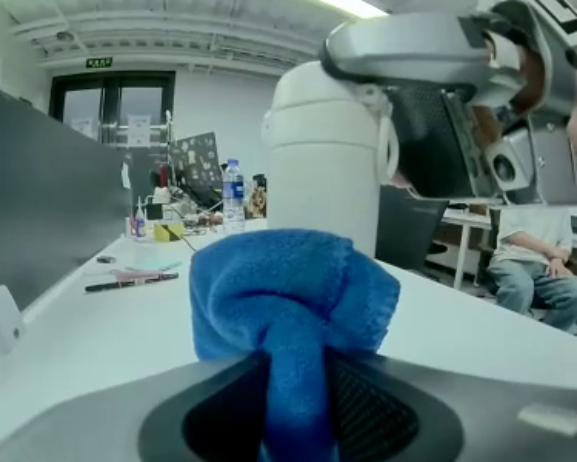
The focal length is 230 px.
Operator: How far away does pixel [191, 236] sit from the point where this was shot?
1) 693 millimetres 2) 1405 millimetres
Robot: 1
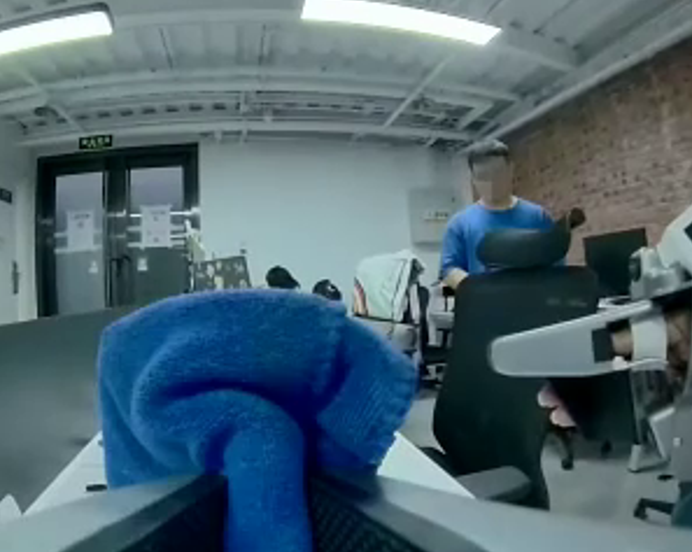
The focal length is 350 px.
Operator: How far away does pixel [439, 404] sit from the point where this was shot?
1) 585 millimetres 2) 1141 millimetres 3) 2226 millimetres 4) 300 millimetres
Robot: 2
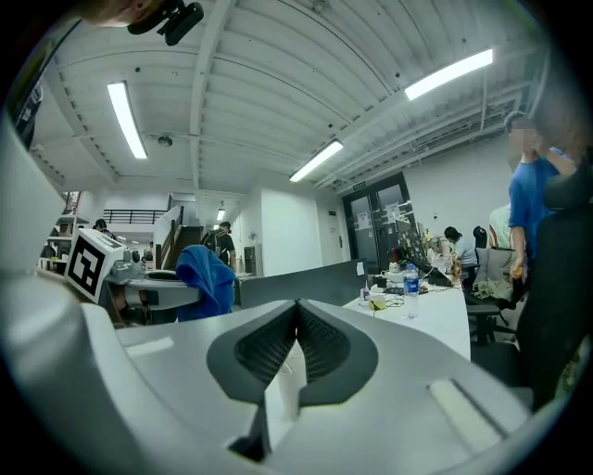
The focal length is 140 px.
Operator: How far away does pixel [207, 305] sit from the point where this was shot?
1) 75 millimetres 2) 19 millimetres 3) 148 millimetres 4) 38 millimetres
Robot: 3
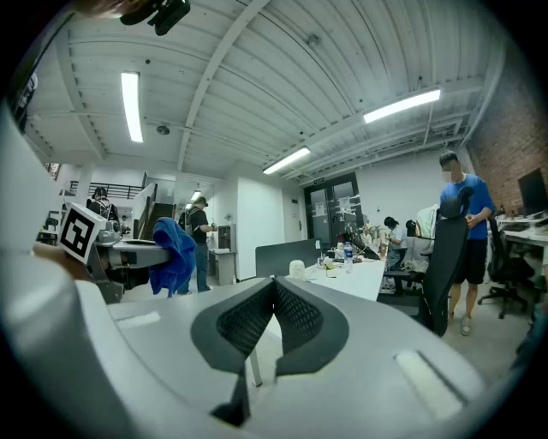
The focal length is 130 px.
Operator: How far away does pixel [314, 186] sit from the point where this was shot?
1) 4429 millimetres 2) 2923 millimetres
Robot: 1
